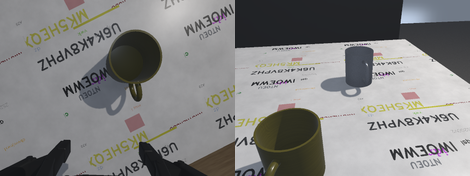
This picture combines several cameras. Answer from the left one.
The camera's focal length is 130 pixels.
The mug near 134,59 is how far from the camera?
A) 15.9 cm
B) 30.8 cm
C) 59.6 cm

B

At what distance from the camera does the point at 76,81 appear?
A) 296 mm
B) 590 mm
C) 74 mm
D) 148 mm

A

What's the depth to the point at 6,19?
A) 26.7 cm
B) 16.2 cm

A

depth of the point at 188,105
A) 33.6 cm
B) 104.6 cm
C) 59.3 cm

A

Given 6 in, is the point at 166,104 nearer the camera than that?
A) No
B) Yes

A

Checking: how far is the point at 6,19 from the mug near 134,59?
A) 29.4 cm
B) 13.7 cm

A

